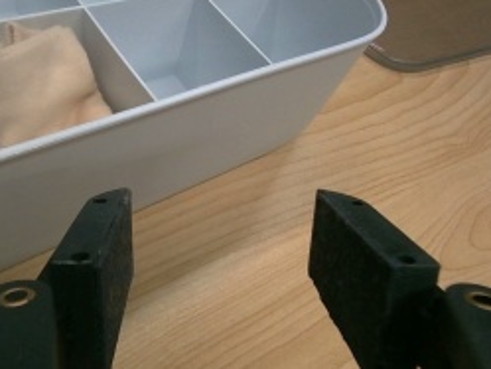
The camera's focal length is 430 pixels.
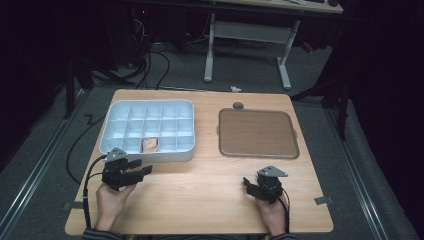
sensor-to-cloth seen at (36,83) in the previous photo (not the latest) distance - 14.5 cm.
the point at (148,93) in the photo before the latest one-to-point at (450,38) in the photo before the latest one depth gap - 23.4 cm.
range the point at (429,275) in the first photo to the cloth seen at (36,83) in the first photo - 13.6 cm.
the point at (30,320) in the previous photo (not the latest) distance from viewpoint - 5.7 cm.
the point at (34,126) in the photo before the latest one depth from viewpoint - 14.8 cm.
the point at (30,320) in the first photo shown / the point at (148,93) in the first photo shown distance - 11.4 cm.
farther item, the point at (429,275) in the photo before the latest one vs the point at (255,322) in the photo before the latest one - The point at (255,322) in the photo before the latest one.
